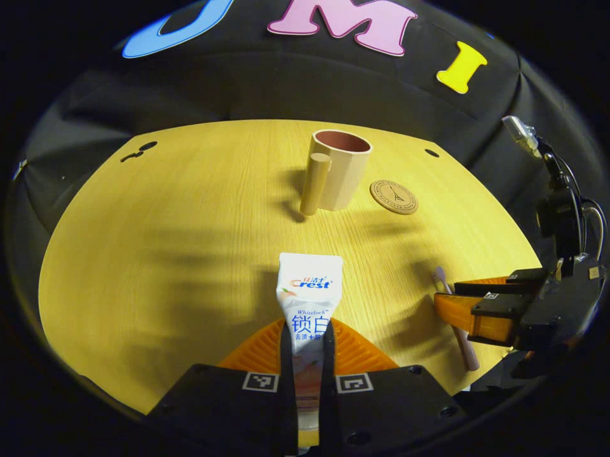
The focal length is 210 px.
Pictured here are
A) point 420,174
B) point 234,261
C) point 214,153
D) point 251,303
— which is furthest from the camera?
point 420,174

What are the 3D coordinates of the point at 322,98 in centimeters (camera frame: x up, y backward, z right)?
(41.4, -45.8, 4.6)

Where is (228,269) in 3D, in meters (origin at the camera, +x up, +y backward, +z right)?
(-0.049, -0.204, -0.082)

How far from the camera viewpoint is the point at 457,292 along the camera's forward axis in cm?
19.5

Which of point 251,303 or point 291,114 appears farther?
point 291,114

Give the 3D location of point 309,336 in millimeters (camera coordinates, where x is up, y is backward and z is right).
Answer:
(-80, -117, 2)

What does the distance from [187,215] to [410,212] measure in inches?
13.45

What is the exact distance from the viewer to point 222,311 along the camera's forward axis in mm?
172

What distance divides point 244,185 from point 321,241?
154 mm

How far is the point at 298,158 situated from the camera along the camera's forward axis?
14.54 inches

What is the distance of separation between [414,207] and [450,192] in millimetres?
180

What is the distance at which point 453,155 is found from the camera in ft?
2.210

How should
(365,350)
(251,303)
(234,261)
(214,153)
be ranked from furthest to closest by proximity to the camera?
(214,153) > (234,261) > (251,303) > (365,350)

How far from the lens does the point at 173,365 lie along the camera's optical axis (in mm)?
120

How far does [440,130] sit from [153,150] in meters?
0.924

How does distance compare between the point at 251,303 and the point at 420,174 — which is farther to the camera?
the point at 420,174

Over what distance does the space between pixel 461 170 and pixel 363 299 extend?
0.652m

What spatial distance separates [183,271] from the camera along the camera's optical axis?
0.629 ft

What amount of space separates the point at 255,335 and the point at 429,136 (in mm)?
850

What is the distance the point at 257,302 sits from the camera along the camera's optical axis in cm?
18.4

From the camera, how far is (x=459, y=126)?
0.526 m

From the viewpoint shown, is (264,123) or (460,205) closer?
(460,205)

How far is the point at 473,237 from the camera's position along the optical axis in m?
0.298
